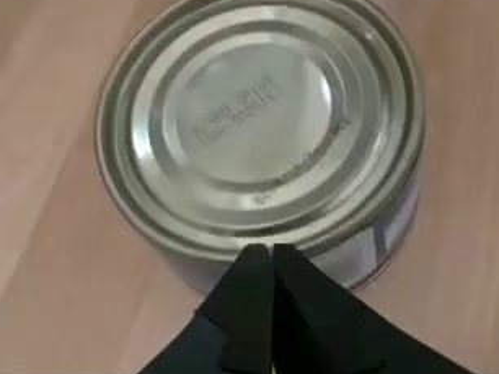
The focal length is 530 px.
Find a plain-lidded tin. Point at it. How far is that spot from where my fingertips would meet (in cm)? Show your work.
Where the fingertips would meet: at (262, 274), depth ≈ 11.0 cm
Plain-lidded tin: at (261, 118), depth ≈ 12.1 cm
Ahead = object depth - fingertip depth = 12.1 - 11.0 = 1.1 cm
Right of the fingertips ≈ 0.1 cm
Down from the fingertips ≈ -3.4 cm
Distance = sqrt(ahead^2 + right^2 + down^2) = sqrt(1.1^2 + 0.1^2 + (-3.4)^2) = 3.6 cm
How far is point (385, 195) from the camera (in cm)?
11.1
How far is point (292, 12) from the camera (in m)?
0.129
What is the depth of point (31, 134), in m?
0.194
